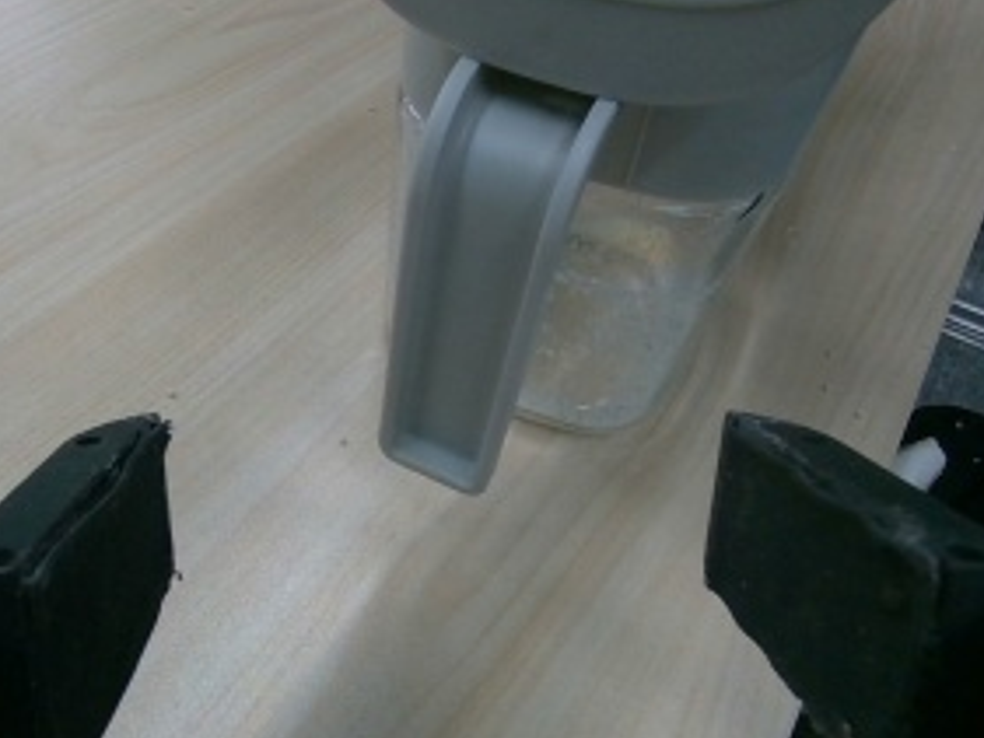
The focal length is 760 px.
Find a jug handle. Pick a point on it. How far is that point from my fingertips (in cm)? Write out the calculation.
Where the fingertips would meet: pixel (446, 453), depth ≈ 11.4 cm
Jug handle: pixel (513, 134), depth ≈ 10.4 cm
Forward = object depth - fingertip depth = 10.4 - 11.4 = -1.0 cm
Right of the fingertips ≈ 0.8 cm
Down from the fingertips ≈ -4.4 cm
Straight-line distance = √(forward² + right² + down²) = √((-1.0)² + 0.8² + (-4.4)²) = 4.6 cm
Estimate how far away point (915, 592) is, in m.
0.065
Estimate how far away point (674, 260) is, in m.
0.137
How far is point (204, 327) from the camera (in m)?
0.196
